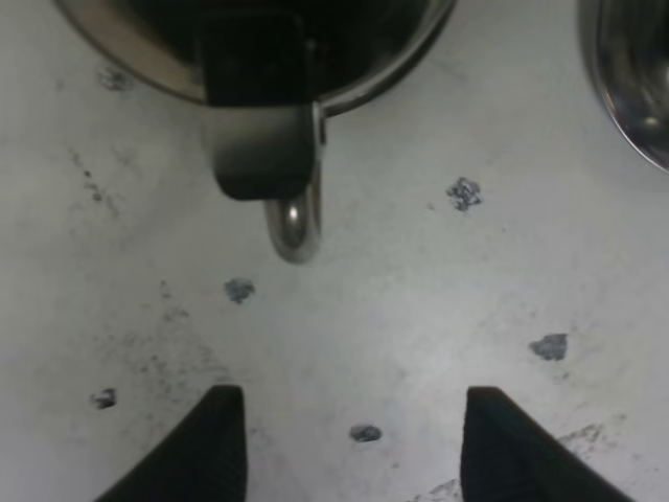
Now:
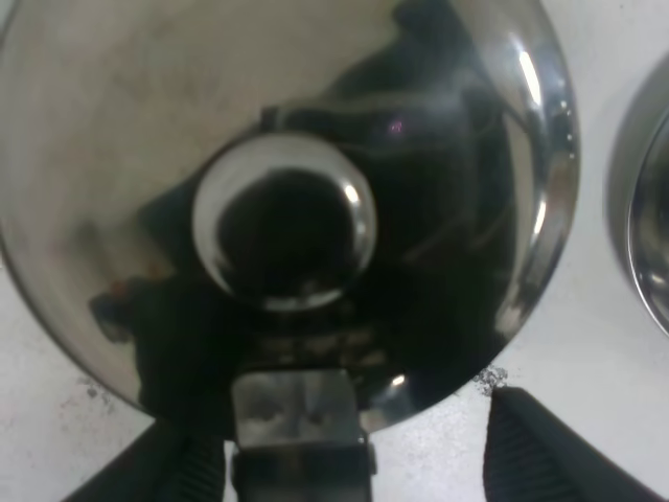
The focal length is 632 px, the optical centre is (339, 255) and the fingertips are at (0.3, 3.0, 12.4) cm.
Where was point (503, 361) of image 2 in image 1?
[474, 171]
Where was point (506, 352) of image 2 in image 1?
[474, 153]
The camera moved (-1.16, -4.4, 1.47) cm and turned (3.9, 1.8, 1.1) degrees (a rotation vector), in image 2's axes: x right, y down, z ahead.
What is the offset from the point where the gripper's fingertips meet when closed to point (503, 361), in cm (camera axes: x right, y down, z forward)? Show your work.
Match in image 1: (474, 171)
Lens distortion: small
Without the rotation = (474, 171) rotated by (-3.9, -1.8, -1.1) degrees = (451, 212)
Parallax in y = 212 - 361 = -149 px
Pixels from centre = 212 - 255 = -43 px
Depth = (focal length × move down - pixels from centre × move ahead) / parallax = (632 × (-4.4) - (-43) × 1.47) / (-149) = (-2780.8 - (-63.21)) / (-149) = -2717.59 / (-149) = 18.2 cm
Right of the camera = (x - centre x) × depth / focal length = (503 - 339) × 18.2 / 632 = 4.7 cm
Down from the camera = (y - centre y) × depth / focal length = (361 - 255) × 18.2 / 632 = 3.1 cm
Offset = (right, down, depth) - fingertips = (4.7, 3.1, 18.2) - (0.3, 3.0, 12.4) = (4.4, 0.1, 5.8) cm
Would closing now pinch that exact spot? no
